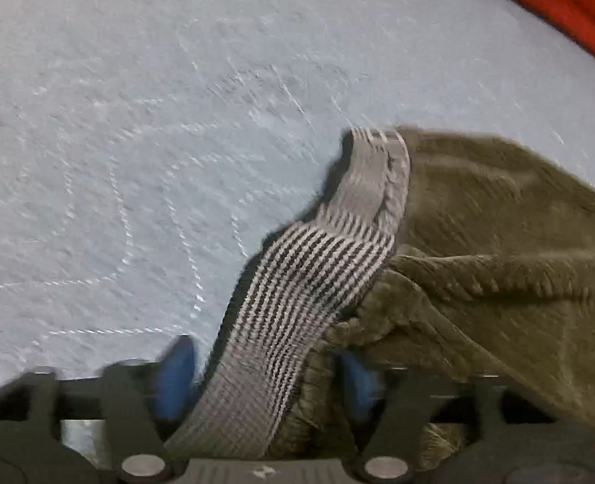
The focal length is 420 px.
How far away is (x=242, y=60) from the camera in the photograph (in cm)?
35.8

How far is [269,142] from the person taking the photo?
31.3cm

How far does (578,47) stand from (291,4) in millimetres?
577

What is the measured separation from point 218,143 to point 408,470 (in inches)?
11.09

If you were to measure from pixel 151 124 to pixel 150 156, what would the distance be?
0.116 feet

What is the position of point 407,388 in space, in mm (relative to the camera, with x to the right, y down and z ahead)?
(27, 35, 91)

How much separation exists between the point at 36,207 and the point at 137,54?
18.7 cm

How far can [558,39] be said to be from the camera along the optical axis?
1.850 feet

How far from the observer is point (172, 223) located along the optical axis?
0.870 feet

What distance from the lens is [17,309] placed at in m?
0.216

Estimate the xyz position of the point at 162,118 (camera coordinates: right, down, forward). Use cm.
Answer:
(-10.9, -10.1, 30.8)

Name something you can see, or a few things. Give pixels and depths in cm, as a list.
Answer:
- bed (102, 108): 30.5 cm

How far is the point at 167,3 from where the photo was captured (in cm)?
39.6

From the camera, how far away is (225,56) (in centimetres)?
35.8

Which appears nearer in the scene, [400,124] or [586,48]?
[400,124]

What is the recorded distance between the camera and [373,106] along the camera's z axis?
356mm
